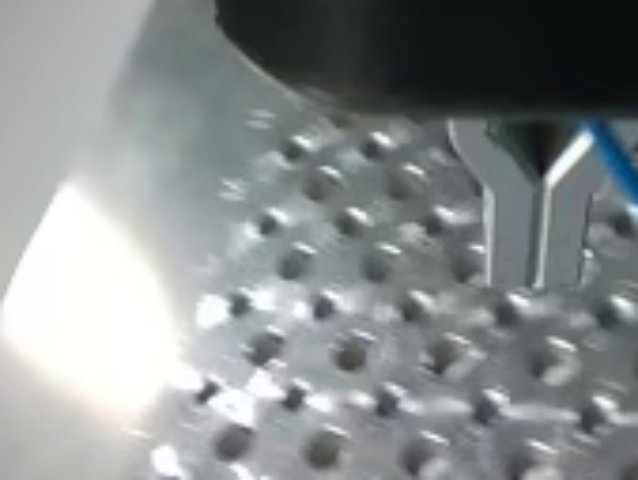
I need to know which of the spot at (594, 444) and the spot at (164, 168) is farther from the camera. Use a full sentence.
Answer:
Looking at the spot at (594, 444) and the spot at (164, 168), the one further back is the spot at (164, 168).
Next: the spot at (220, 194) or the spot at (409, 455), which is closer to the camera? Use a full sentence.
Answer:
Out of the spot at (220, 194) and the spot at (409, 455), closest to the camera is the spot at (409, 455).
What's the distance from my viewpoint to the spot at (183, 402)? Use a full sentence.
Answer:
The spot at (183, 402) appears at a camera distance of 236mm.
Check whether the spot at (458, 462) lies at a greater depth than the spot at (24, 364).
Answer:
no
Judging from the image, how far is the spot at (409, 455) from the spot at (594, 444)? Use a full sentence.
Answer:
The 3D distance between the spot at (409, 455) and the spot at (594, 444) comes to 34mm.
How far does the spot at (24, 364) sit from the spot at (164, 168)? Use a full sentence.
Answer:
The spot at (164, 168) and the spot at (24, 364) are 54mm apart.
